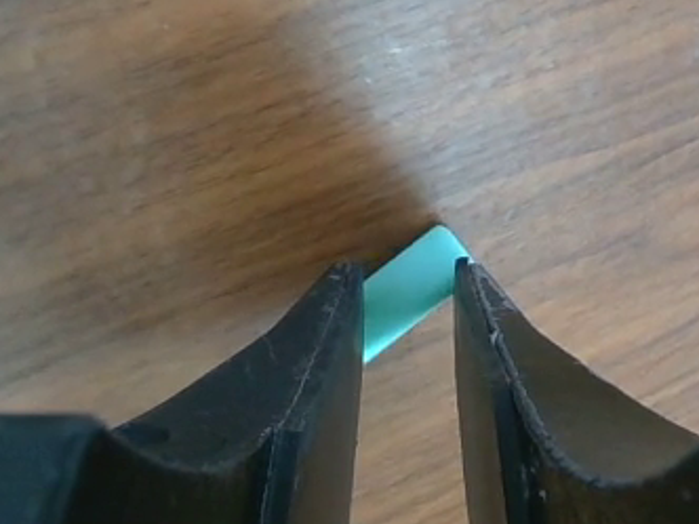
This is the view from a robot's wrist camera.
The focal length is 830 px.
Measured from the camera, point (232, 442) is 0.074 metres away.
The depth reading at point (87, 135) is 0.133 metres.
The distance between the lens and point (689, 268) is 0.181 metres.
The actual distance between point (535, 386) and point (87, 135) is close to 0.082 metres.
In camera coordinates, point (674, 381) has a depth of 0.199 metres.
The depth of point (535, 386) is 0.089 metres.
